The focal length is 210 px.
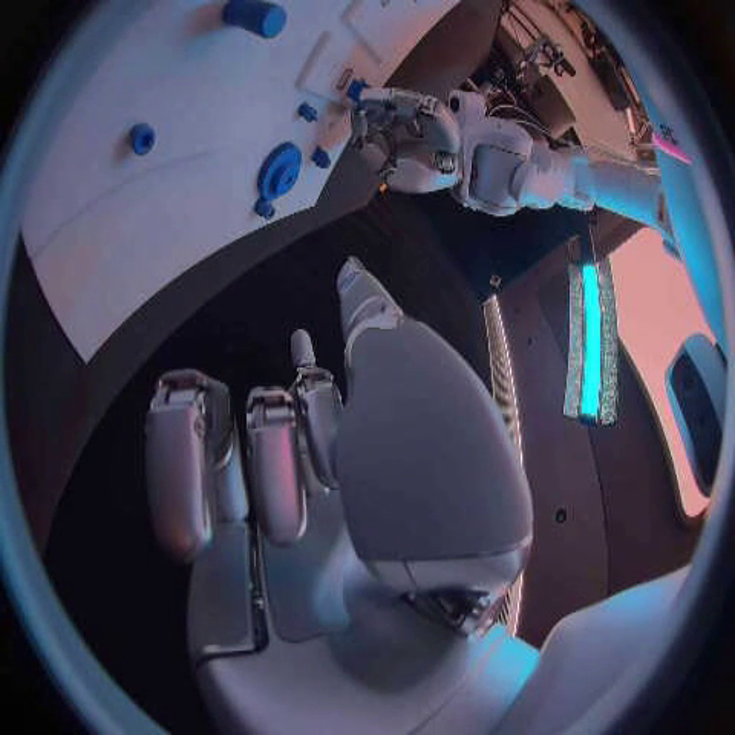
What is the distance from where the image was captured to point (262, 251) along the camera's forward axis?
1.058 feet

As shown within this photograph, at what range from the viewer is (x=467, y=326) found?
175.7 cm

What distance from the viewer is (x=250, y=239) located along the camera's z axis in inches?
10.43

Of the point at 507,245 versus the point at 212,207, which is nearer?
the point at 212,207

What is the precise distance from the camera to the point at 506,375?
59.42 inches

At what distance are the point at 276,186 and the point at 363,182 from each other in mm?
403

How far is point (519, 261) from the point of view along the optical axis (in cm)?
187.1

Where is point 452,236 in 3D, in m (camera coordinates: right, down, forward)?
(1.032, -1.195, 2.052)

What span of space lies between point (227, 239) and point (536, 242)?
9.316 ft

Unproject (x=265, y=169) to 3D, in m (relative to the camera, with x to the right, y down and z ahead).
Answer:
(-0.101, -0.167, 0.166)

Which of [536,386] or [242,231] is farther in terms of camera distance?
[536,386]

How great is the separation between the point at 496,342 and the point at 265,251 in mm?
2081

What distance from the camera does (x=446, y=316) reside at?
60.67 inches

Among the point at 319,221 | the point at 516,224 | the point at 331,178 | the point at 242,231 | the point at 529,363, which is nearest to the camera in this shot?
the point at 242,231

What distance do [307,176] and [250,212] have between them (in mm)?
104

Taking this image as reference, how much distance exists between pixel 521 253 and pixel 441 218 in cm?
100.0

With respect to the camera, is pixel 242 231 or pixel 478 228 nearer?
pixel 242 231

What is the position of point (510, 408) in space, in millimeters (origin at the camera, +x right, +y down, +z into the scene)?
(1139, 250, 1333)

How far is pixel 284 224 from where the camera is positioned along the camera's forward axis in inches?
12.67

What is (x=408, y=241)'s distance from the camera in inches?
61.67

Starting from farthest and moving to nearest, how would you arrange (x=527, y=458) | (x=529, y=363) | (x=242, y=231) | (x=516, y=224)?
(x=516, y=224)
(x=529, y=363)
(x=527, y=458)
(x=242, y=231)

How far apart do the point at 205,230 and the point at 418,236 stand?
6.311 feet

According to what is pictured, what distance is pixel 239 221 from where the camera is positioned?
0.200 meters
